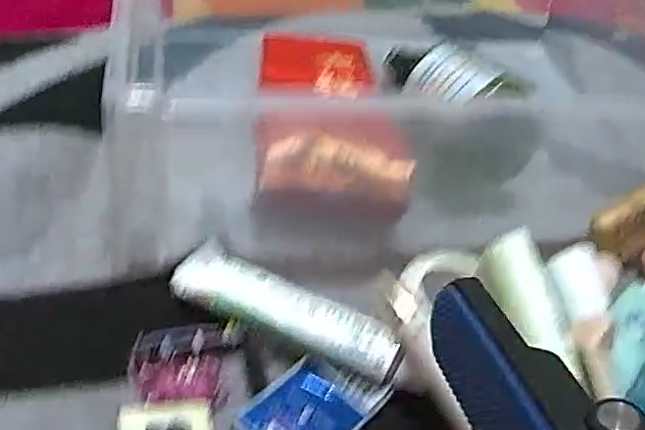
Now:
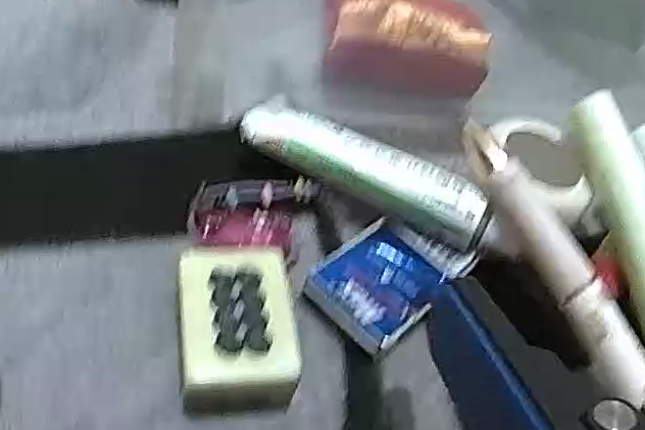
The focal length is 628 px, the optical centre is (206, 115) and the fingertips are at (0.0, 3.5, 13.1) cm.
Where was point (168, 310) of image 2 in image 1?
out of view
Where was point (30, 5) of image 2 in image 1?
out of view
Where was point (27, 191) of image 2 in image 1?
out of view
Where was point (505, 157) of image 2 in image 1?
[415, 306]
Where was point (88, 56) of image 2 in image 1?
[34, 198]
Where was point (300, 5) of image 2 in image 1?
[231, 142]
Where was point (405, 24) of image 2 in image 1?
[328, 166]
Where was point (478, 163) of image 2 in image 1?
[389, 312]
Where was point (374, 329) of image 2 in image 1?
out of view
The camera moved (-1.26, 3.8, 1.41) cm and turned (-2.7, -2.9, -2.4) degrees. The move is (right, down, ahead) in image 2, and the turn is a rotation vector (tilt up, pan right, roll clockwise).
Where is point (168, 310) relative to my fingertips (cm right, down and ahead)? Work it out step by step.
Same point in image 1: out of view, so can't triangulate
Estimated depth ≈ 14.7 cm
Right of the camera = (x - centre x) * depth / focal length = (168 - 206) * 14.7 / 628 = -0.9 cm
Down from the camera = (y - centre y) * depth / focal length = (310 - 115) * 14.7 / 628 = 4.6 cm
Offset = (right, down, depth) - fingertips = (-0.9, 4.6, 14.7) - (0.0, 3.5, 13.1) = (-0.9, 1.1, 1.6) cm
Between the fingers? maybe
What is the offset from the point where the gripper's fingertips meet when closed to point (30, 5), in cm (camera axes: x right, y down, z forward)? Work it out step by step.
Same point in image 1: out of view, so can't triangulate
Estimated depth ≈ 22.0 cm
Right of the camera ≈ -6.4 cm
Down from the camera ≈ -4.0 cm
Offset = (right, down, depth) - fingertips = (-6.4, -4.0, 22.0) - (0.0, 3.5, 13.1) = (-6.4, -7.5, 8.9) cm
Between the fingers? no
